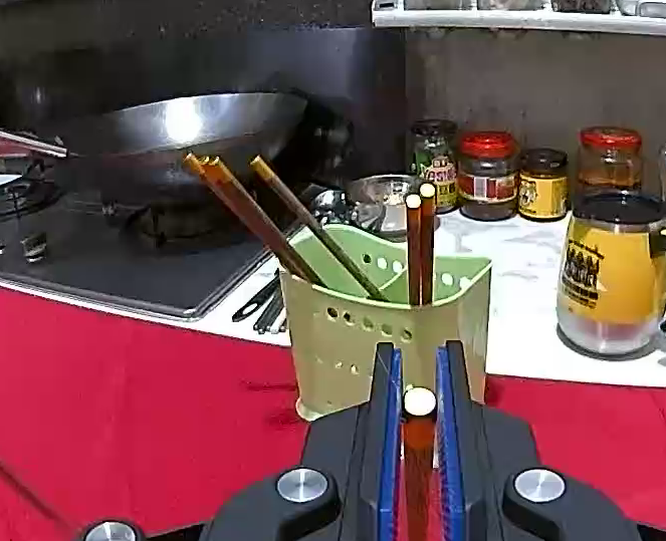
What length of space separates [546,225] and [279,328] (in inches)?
16.23

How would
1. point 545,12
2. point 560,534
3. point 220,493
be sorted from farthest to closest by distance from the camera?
point 545,12, point 220,493, point 560,534

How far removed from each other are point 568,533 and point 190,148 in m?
0.661

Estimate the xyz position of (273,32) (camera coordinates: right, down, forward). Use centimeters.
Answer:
(-9.8, -36.3, 90.3)

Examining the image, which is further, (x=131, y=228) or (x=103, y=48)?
(x=103, y=48)

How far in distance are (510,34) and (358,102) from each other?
0.250m

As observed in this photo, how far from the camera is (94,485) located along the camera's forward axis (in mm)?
415

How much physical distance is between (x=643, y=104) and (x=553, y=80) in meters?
0.131

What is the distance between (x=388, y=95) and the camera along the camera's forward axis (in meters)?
0.883

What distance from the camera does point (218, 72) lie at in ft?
3.168

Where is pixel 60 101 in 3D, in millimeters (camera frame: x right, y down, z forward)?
(-552, -320, 1120)

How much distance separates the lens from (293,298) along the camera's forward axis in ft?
1.411

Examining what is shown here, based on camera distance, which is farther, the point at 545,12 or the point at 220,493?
the point at 545,12

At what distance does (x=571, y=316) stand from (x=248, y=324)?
315 mm

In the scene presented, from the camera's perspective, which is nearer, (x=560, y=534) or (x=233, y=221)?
(x=560, y=534)

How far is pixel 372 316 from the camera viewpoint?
15.38 inches

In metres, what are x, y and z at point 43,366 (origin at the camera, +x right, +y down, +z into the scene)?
(-0.286, 0.099, 0.559)

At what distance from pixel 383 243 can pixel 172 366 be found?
0.231 metres

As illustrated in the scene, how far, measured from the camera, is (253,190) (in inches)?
31.89

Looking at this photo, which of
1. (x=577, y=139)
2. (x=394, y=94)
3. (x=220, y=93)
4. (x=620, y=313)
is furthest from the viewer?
(x=220, y=93)

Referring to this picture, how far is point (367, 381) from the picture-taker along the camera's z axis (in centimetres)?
42.0

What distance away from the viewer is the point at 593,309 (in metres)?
0.493

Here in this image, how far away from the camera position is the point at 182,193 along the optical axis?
73.5 centimetres
